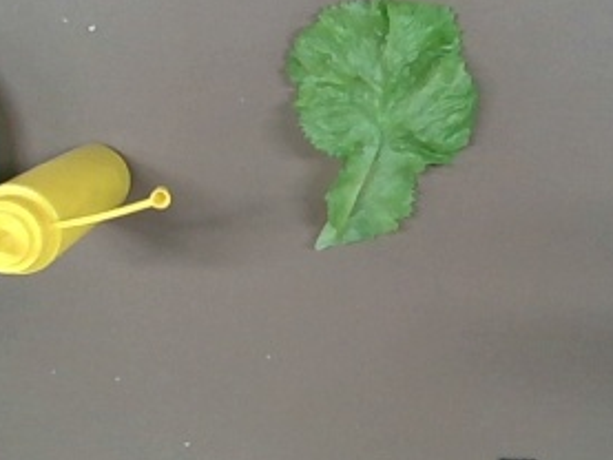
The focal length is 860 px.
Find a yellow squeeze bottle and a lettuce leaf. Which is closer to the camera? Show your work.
Yellow squeeze bottle: pixel (47, 213), depth ≈ 43.5 cm
Lettuce leaf: pixel (379, 107), depth ≈ 53.9 cm
Depths: 43.5 < 53.9
Answer: yellow squeeze bottle
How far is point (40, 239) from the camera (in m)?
0.426
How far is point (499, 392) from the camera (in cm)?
58.5
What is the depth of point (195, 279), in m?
0.582
